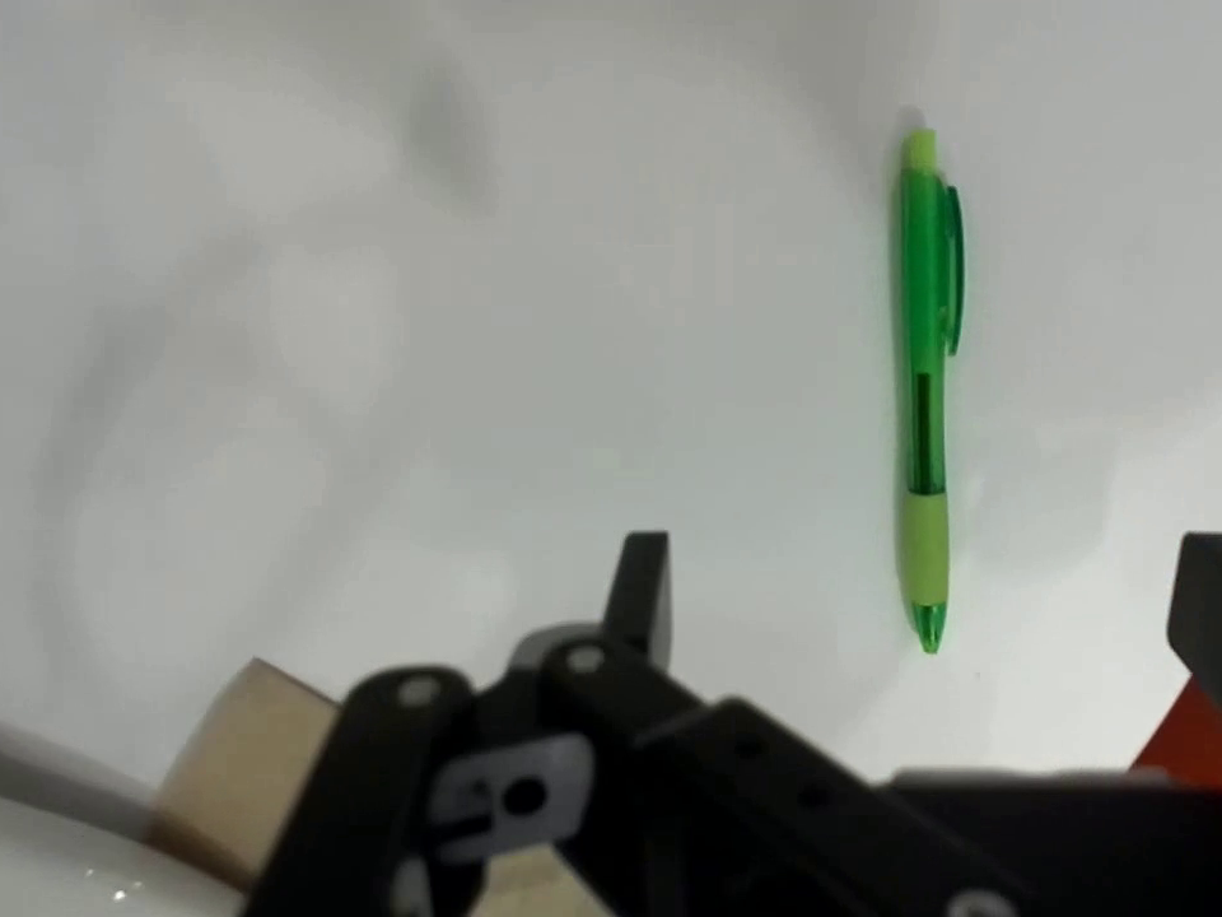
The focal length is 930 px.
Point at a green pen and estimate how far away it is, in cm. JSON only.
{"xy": [931, 205], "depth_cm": 22.6}
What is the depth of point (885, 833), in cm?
7.7
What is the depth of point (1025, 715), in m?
0.28
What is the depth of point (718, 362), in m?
0.24
